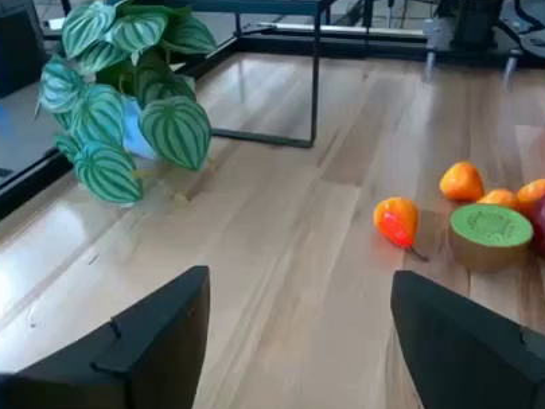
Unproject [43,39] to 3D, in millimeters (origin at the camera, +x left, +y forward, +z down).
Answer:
(1808, 3428, -1300)

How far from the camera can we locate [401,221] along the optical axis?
0.31 meters

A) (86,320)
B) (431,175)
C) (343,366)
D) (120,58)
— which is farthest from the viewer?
(431,175)

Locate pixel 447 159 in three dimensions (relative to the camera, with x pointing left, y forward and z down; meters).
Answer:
(-0.168, 0.424, -0.043)

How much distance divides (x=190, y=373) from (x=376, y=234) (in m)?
0.26

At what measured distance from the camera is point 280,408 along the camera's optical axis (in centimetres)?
21.6

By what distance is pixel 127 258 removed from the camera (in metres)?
0.32

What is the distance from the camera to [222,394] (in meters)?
0.22

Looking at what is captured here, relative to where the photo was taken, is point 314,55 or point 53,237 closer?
point 53,237

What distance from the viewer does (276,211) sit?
0.36 meters

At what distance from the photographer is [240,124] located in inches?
19.93

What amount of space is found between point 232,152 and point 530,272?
0.28 meters

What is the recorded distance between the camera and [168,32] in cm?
37.4

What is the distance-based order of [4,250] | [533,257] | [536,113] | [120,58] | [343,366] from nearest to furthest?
[343,366] → [533,257] → [4,250] → [120,58] → [536,113]

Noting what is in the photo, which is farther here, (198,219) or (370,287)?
(198,219)

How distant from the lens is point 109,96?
34.7cm

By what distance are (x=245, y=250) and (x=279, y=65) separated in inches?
17.54

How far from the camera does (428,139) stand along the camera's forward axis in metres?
0.46

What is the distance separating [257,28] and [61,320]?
64.4 centimetres

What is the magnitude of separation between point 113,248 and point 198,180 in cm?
10.8

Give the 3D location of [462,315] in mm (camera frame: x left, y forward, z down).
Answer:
(-34, 79, 20)

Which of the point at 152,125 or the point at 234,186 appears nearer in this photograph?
the point at 152,125

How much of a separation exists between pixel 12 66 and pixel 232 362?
3.69 meters
